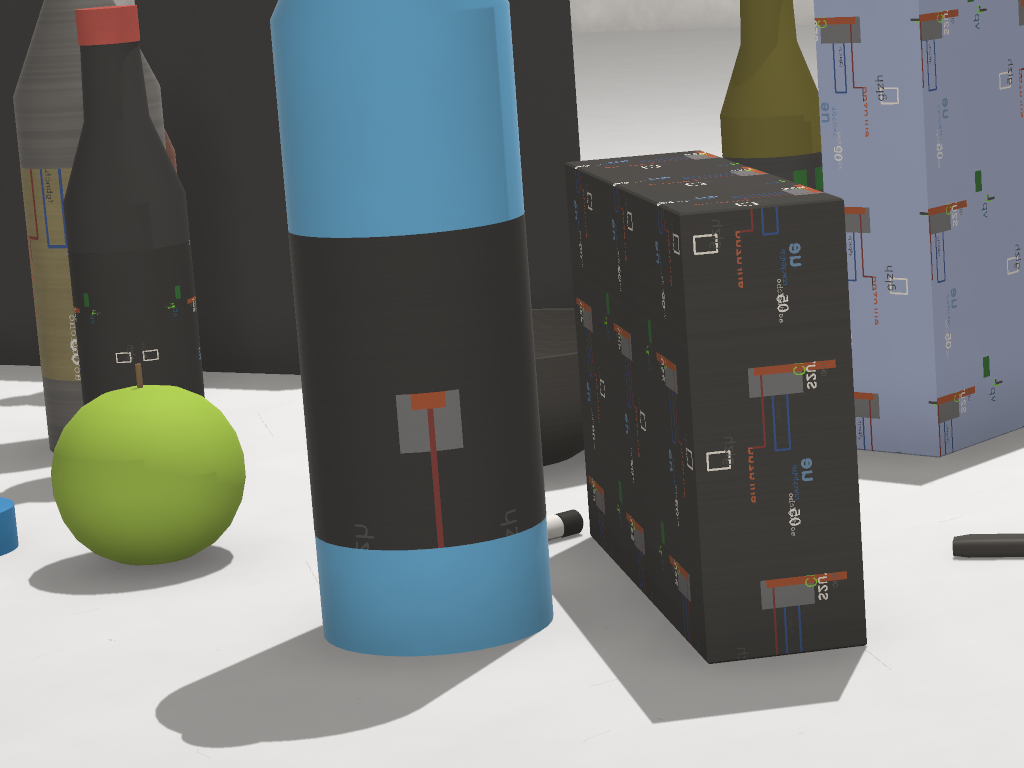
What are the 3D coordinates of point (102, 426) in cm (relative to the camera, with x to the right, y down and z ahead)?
(-17.1, 1.8, 115.7)

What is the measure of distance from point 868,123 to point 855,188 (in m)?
0.032

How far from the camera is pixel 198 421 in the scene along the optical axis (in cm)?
116.4

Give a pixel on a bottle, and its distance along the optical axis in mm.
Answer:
(127, 225), 1334 mm

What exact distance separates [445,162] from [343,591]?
0.165 metres

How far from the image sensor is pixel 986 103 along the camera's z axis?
129.3cm

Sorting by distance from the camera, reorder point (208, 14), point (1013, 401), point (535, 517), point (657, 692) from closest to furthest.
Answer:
point (657, 692) < point (535, 517) < point (1013, 401) < point (208, 14)

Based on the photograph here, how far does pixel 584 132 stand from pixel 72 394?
1713mm

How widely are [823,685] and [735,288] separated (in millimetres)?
139

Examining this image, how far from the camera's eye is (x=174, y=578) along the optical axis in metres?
1.160

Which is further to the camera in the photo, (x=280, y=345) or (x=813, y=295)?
(x=280, y=345)

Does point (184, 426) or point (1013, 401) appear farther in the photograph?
point (1013, 401)

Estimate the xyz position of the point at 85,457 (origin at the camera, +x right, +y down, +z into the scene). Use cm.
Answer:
(-17.8, 3.1, 115.4)

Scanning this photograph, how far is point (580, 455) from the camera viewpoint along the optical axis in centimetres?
134.9

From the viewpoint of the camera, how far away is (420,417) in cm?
99.8

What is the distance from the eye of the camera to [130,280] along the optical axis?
1.338 metres

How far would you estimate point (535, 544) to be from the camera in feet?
3.383

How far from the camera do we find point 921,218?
1.266 meters
